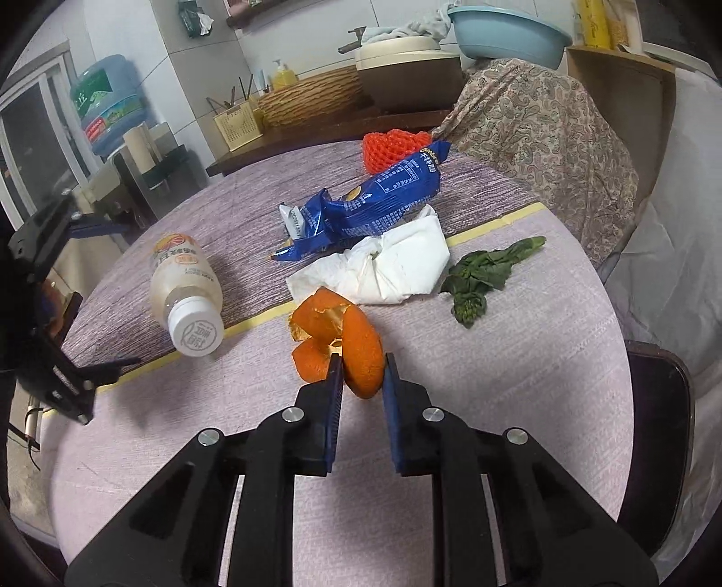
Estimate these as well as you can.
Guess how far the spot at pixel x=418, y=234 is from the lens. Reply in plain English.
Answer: Looks like 6.7 inches.
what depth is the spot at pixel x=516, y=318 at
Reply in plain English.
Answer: That's 5.8 inches.
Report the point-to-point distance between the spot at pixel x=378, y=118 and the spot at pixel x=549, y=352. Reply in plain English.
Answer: Roughly 24.5 inches.
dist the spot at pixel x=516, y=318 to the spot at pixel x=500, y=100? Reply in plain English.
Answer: It's about 21.9 inches.
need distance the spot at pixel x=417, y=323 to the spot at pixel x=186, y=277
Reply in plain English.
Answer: Around 6.4 inches, point to point.
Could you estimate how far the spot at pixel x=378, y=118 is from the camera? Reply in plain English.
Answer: Approximately 22.1 inches.
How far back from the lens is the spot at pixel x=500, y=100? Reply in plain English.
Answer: I'd estimate 17.3 inches.
